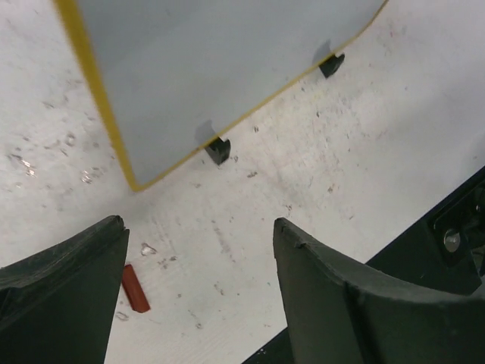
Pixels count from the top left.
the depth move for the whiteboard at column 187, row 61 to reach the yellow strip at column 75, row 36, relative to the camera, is closer
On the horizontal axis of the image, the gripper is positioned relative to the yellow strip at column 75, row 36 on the right.
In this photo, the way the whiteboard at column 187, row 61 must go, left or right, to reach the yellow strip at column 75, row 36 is left.
